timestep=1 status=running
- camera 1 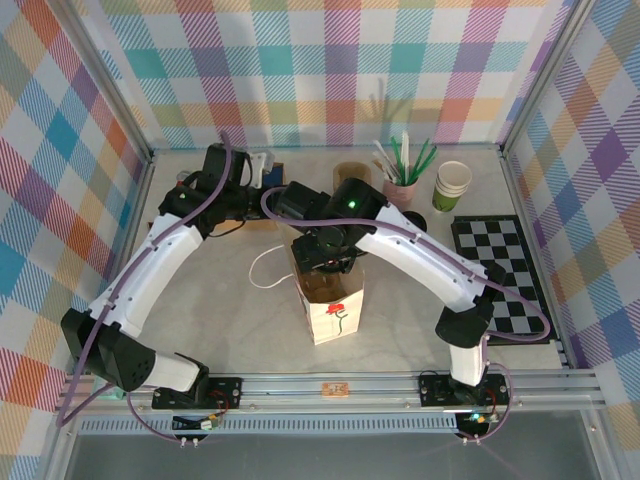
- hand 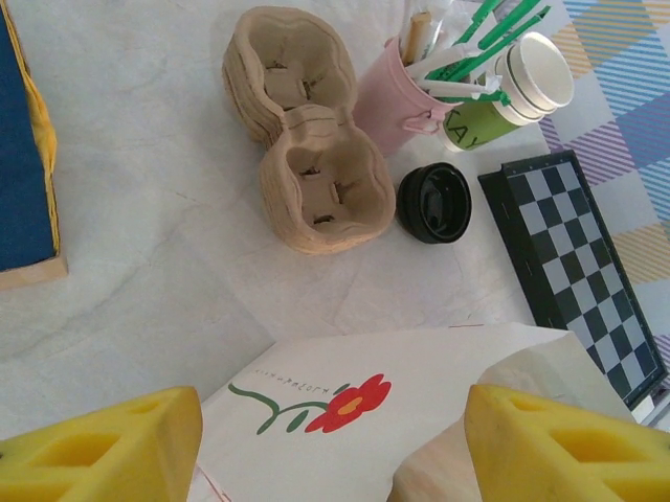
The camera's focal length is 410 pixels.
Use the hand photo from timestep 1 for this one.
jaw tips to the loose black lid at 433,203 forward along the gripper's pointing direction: 15.0 inches
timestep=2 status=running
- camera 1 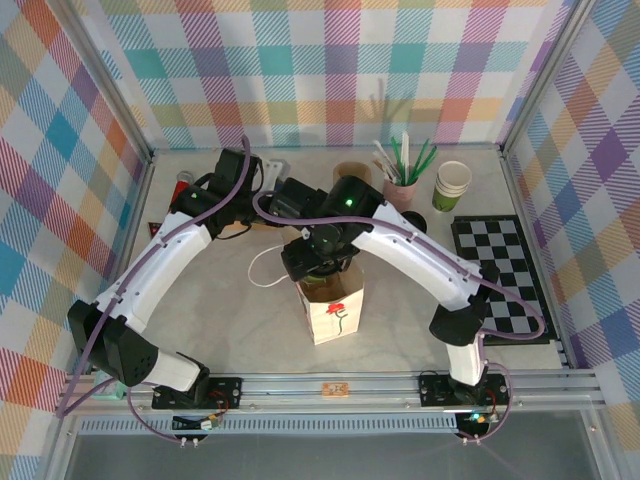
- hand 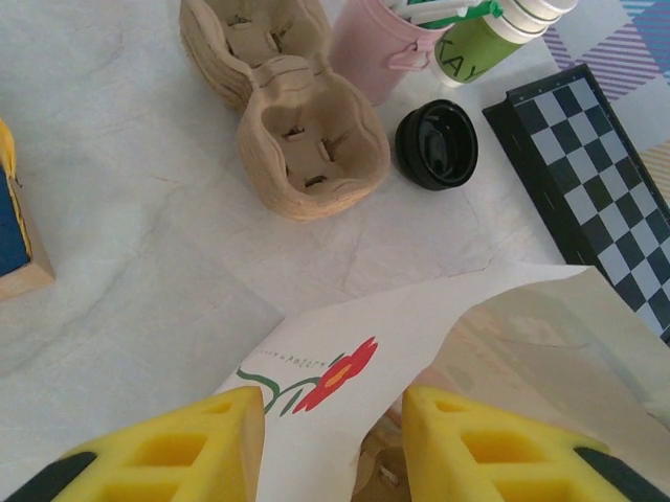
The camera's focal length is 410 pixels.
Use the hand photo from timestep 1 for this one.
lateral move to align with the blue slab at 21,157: left: 8.4 inches
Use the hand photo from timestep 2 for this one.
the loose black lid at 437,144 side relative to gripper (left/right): right
